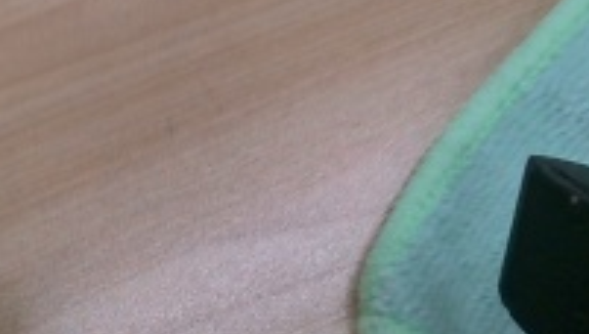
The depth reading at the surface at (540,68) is 14.8cm.
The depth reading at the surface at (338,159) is 13.1cm.
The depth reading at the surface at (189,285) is 11.5cm.
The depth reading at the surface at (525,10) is 15.6cm.
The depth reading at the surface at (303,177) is 12.8cm.
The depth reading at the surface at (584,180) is 8.8cm.
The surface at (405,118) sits 13.8cm from the camera.
